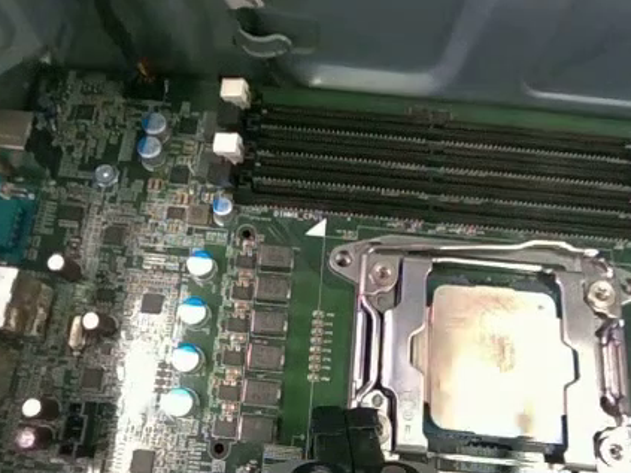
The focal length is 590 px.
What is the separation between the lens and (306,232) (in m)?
0.196

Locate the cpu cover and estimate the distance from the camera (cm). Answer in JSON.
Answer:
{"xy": [607, 355], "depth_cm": 18.3}

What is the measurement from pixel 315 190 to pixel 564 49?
0.091m

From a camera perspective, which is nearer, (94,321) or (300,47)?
(94,321)

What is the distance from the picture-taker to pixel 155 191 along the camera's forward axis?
7.76 inches

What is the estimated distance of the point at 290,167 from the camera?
0.200 m

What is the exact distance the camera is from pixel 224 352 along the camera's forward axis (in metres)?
0.181

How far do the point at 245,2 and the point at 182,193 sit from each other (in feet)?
0.212

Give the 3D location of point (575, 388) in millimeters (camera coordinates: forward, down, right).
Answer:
(178, 45, 77)

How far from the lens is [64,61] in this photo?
207 millimetres

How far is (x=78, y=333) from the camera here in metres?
0.179

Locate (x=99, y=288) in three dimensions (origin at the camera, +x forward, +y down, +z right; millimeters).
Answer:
(186, 16, -68)

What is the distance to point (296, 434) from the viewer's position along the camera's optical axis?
17.7cm

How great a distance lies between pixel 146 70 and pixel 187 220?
5.3 centimetres

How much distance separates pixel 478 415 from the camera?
0.174 metres

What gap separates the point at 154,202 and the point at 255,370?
0.213ft

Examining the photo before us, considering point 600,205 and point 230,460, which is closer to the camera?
point 230,460

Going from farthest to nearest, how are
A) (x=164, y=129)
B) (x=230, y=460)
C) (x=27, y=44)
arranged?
(x=164, y=129) > (x=230, y=460) > (x=27, y=44)
